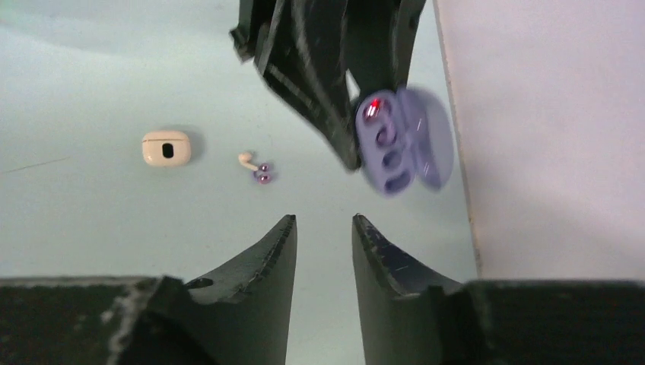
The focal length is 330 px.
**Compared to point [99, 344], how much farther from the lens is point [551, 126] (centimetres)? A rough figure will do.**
50 cm.

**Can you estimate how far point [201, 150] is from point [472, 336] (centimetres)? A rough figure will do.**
44 cm.

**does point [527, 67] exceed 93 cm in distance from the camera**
No.

